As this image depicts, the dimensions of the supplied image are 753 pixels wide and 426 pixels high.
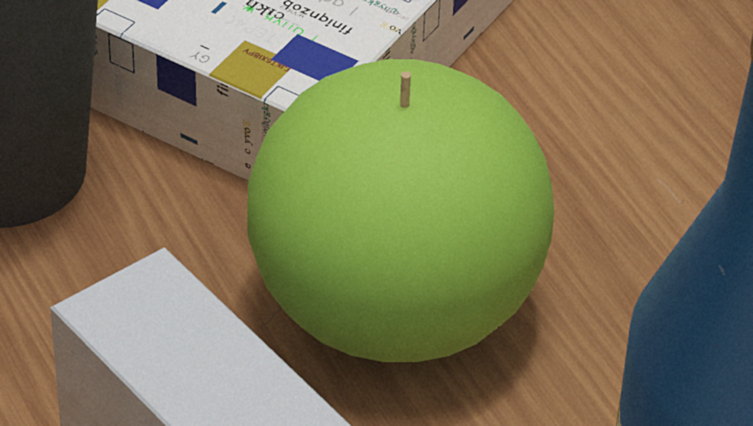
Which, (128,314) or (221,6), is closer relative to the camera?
(128,314)

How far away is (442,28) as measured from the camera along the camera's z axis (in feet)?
2.59

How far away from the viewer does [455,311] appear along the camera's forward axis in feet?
2.23

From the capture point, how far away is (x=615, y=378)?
2.348ft

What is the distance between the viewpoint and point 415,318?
0.68 meters

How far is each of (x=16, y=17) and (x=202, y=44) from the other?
8.0cm

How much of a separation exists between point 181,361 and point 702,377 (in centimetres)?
17.5

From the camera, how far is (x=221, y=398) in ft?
2.11

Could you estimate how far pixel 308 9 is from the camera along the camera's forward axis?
30.30 inches

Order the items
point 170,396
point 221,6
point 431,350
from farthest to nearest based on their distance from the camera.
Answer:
point 221,6 → point 431,350 → point 170,396

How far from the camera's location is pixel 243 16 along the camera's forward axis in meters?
0.77

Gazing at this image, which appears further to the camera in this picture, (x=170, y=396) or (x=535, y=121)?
(x=535, y=121)

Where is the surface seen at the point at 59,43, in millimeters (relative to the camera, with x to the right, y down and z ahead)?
(-84, -45, 707)

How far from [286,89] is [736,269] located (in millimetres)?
261

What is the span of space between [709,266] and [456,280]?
0.17m

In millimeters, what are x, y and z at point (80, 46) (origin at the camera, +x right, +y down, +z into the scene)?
(-80, -45, 717)

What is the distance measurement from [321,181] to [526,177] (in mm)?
53

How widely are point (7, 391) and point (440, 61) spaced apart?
0.17m

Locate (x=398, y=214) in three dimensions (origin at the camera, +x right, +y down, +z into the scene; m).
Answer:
(0.005, 0.000, 0.666)

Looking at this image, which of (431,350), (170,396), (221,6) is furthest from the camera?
(221,6)

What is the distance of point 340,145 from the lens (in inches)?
26.54

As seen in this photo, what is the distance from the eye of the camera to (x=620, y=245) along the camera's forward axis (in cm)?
75.2

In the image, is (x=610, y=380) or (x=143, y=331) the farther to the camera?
(x=610, y=380)
